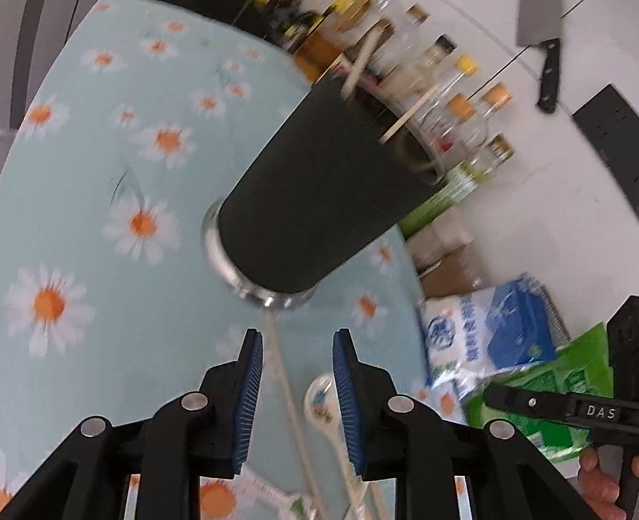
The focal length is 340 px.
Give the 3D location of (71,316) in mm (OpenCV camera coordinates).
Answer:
(-154, 36, 167)

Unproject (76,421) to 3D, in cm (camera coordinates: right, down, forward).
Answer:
(-13.6, 9.3, 13.8)

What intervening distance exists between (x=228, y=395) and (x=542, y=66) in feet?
1.82

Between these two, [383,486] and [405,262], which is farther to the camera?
[405,262]

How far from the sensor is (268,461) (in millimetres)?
202

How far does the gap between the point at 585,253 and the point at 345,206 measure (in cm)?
34.7

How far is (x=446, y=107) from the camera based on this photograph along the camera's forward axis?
37.8 cm

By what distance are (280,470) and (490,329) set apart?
29.0 centimetres

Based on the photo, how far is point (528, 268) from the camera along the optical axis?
15.24 inches

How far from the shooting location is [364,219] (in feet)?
0.67

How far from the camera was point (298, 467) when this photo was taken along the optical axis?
21.2 cm

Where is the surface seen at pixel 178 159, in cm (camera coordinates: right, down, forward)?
(-13.2, -9.5, 28.9)

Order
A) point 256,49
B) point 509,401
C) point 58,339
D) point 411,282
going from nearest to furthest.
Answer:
point 58,339 → point 509,401 → point 411,282 → point 256,49

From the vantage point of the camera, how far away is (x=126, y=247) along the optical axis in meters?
0.21

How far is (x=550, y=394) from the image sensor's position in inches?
7.01

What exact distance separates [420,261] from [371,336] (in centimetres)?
15.5

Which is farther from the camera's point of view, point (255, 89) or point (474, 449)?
point (255, 89)

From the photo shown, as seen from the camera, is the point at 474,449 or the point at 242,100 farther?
the point at 242,100

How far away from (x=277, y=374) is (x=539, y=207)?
0.39 meters

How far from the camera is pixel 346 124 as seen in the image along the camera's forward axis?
0.551ft

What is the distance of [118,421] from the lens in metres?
0.15

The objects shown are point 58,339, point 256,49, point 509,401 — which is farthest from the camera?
point 256,49

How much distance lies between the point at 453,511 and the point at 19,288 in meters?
0.24
